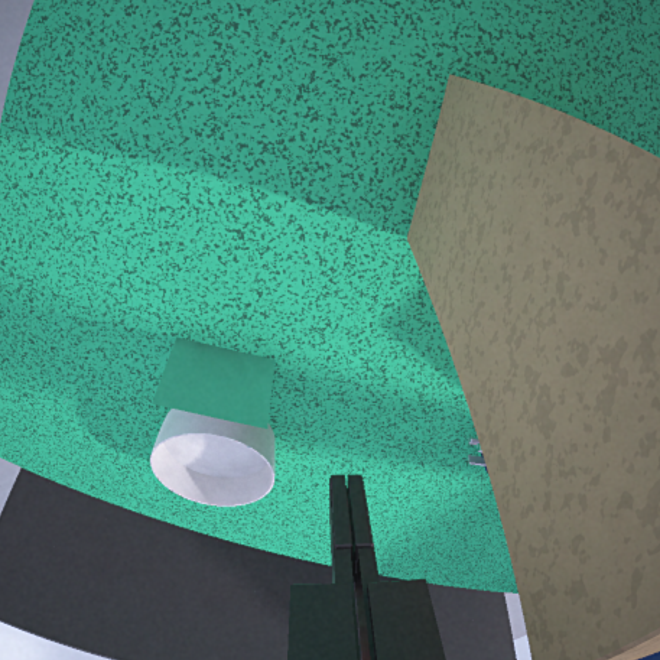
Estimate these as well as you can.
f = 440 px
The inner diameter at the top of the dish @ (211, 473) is 7.7 cm.
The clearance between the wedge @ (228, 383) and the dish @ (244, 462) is 2.0 cm.
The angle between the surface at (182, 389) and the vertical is 0°.
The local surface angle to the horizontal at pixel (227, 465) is 0°.
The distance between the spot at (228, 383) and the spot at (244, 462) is 9.5 cm.
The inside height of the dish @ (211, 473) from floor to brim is 2.3 cm.
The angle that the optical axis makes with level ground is 53°.
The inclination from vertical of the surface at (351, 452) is 90°.
